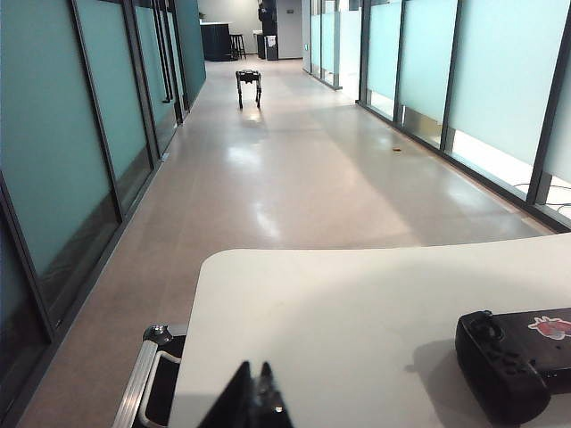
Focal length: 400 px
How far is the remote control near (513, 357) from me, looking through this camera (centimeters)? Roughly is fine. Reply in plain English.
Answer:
Maybe 36 cm.
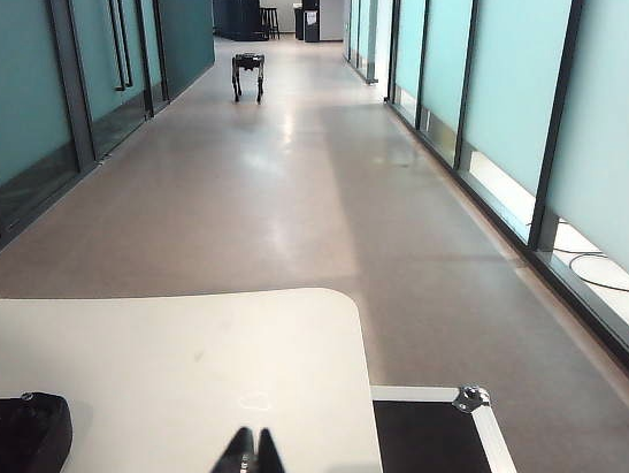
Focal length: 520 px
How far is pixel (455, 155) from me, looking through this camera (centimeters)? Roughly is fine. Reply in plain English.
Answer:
Maybe 310 cm.
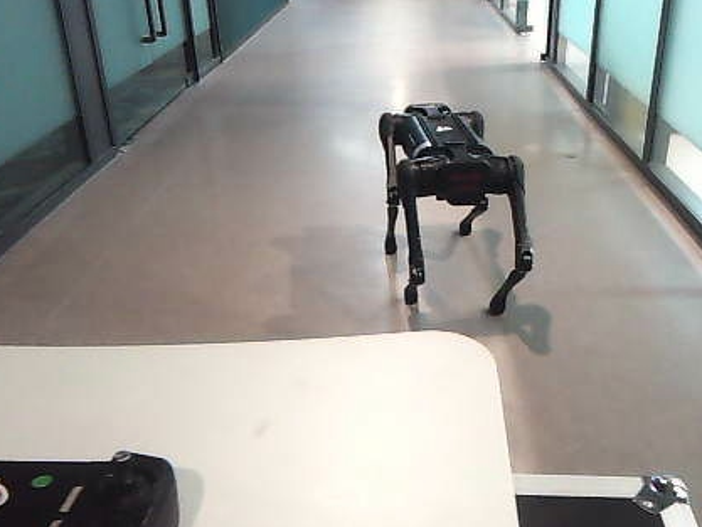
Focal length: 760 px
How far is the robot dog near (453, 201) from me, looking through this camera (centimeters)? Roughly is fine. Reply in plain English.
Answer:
Maybe 187 cm.
